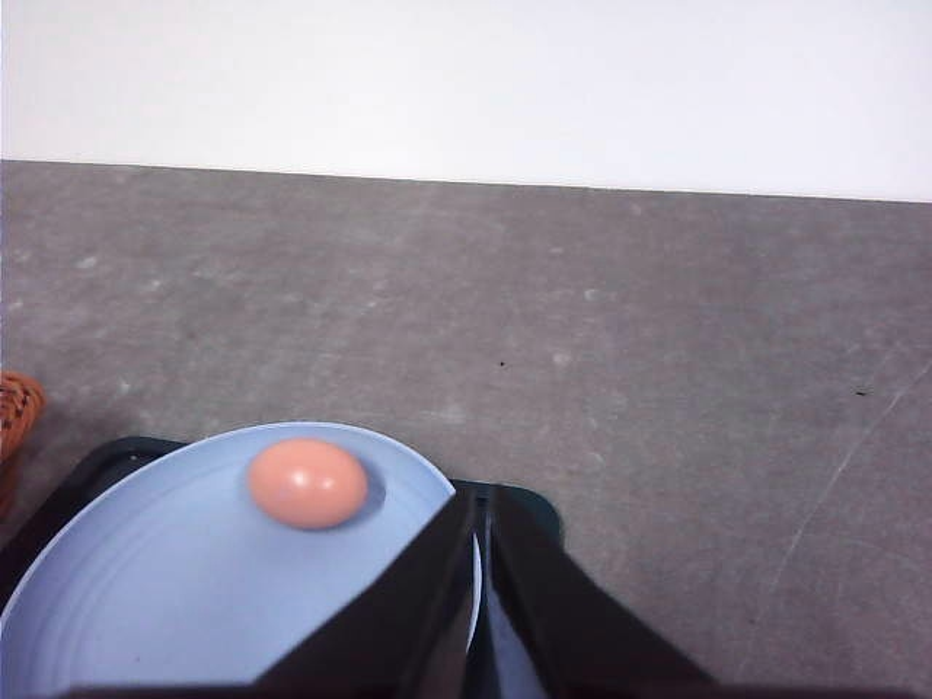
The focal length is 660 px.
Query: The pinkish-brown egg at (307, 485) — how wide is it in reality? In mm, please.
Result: approximately 58 mm
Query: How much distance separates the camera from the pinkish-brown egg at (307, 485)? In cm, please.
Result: approximately 31.0 cm
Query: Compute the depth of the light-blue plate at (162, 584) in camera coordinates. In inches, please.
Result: approximately 12.1 in
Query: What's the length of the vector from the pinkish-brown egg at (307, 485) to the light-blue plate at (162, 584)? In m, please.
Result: approximately 0.080 m
